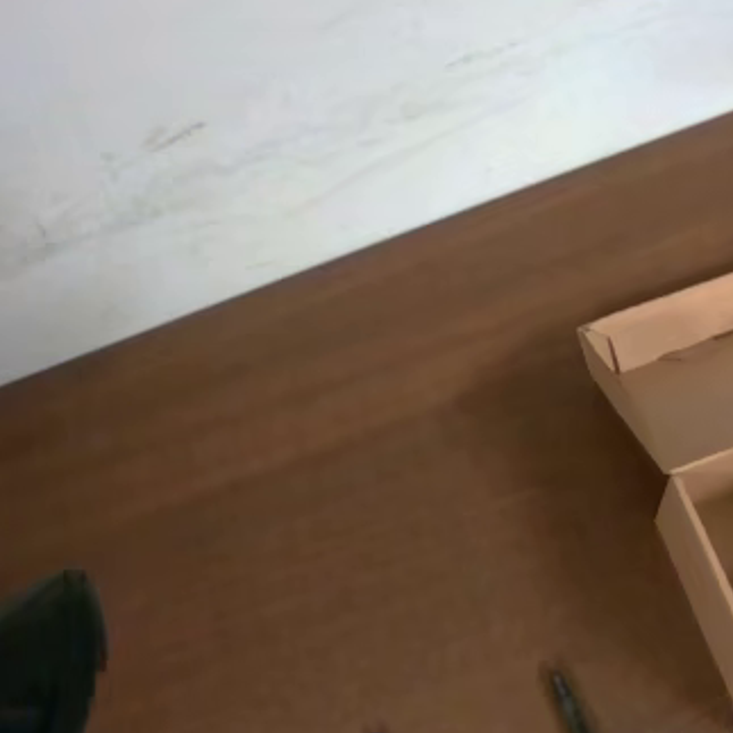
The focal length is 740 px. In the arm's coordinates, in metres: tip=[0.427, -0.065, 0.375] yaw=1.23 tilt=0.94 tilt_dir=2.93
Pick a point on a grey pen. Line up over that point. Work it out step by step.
Grey pen: at (570, 709)
Going straight down, the gripper lands at: (570, 695)
Gap right in the picture ≈ 0.000 m
Gap up in the picture ≈ -0.006 m
Picture right, in the arm's axes = (cos(yaw), sin(yaw)) = (cos(1.23), sin(1.23)) = (0.334, 0.942)
Picture up, in the arm's axes = (-sin(yaw), cos(yaw)) = (-0.942, 0.334)
Move = gap right × picture right + gap up × picture up = 0.000 × (0.334, 0.942) + (-0.006) × (-0.942, 0.334) = (0.006, -0.002) m
Goal = tip + move = (0.427, -0.065) + (0.006, -0.002) = (0.433, -0.067) m
Distance to move = √(0.006² + (-0.002)²) = 0.006 m
Already lined up (within 0.02 m)? 0.006 < 0.02, so yes
